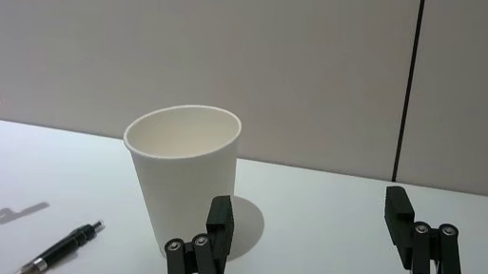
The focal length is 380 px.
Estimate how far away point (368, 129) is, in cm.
42.2
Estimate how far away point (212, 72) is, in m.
0.44
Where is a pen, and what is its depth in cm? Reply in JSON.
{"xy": [86, 233], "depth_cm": 33.8}
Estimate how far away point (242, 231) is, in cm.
36.3
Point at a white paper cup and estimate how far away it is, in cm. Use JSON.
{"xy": [183, 146], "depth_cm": 34.7}
